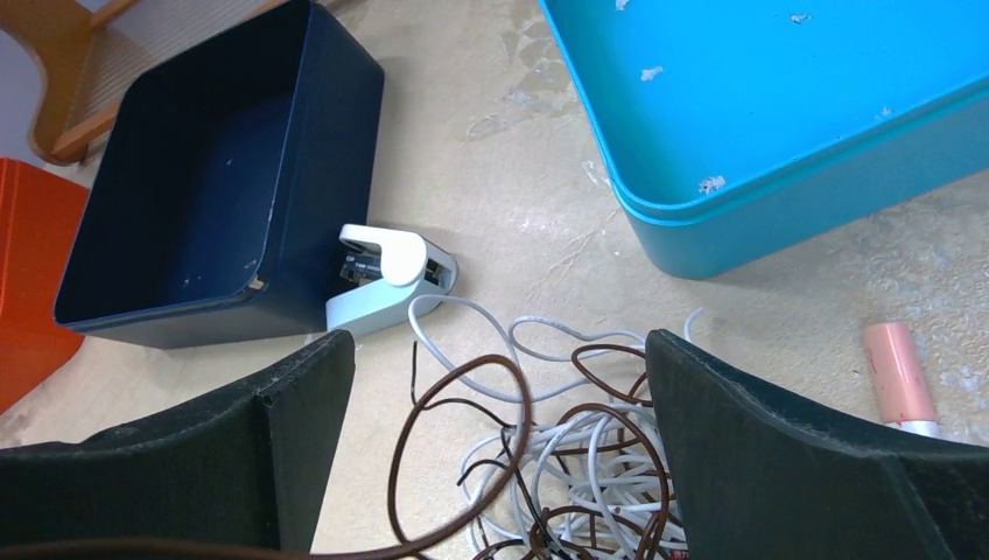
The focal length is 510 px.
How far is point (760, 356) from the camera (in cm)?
18.0
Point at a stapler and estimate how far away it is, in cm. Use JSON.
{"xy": [400, 268], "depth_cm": 23.1}
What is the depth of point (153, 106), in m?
0.360
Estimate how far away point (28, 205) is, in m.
0.404
